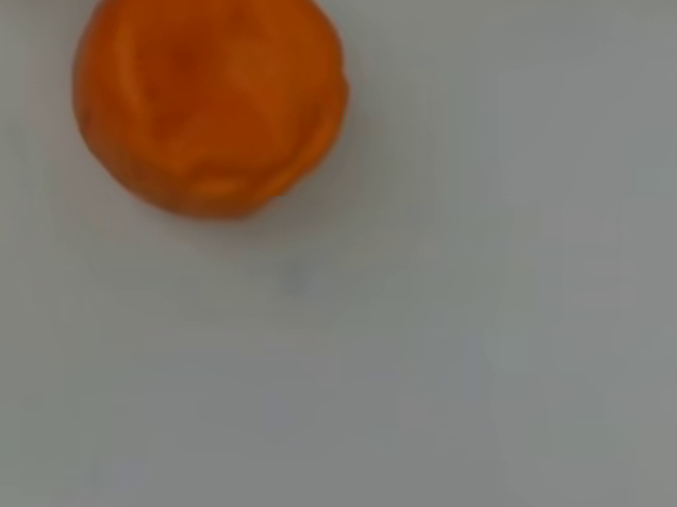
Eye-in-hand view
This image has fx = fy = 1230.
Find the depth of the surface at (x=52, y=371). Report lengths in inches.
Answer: 12.9
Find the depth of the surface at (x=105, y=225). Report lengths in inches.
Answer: 13.1
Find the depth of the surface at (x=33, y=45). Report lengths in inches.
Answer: 13.0
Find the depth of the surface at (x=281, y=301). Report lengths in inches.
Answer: 13.7
